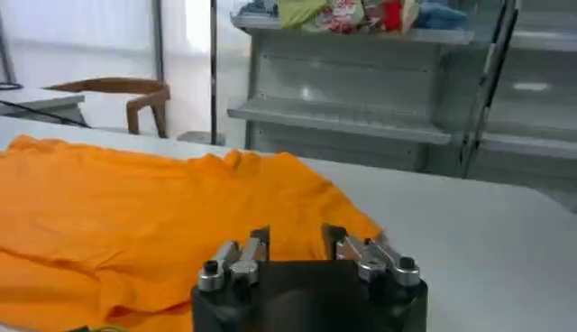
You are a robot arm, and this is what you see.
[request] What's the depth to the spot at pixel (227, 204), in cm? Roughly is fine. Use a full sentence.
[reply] From where the picture was taken, the spot at pixel (227, 204) is about 36 cm away.
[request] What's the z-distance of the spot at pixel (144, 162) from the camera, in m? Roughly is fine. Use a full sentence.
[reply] The spot at pixel (144, 162) lies at roughly 0.46 m from the camera.
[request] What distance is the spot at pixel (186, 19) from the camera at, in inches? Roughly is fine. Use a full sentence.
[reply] The distance from the camera to the spot at pixel (186, 19) is 70 in.
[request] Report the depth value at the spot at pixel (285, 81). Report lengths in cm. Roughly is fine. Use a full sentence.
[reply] The spot at pixel (285, 81) lies at roughly 154 cm from the camera.
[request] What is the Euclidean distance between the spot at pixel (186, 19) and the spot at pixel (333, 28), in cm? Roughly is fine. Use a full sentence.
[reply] The spot at pixel (186, 19) and the spot at pixel (333, 28) are 113 cm apart.
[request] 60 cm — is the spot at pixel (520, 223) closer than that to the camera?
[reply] Yep.
